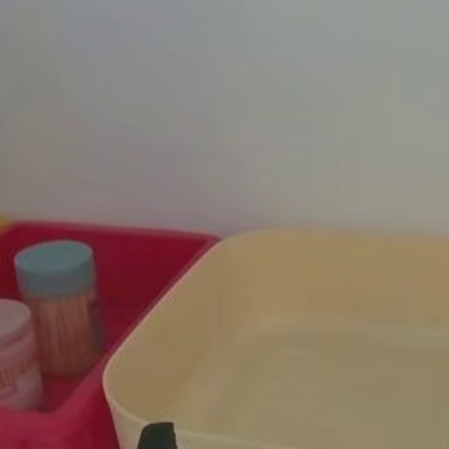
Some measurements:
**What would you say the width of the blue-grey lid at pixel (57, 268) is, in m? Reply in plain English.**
For the blue-grey lid at pixel (57, 268), the width is 0.047 metres.

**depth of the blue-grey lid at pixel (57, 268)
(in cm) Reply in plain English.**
The z-distance from the camera to the blue-grey lid at pixel (57, 268) is 41.3 centimetres.

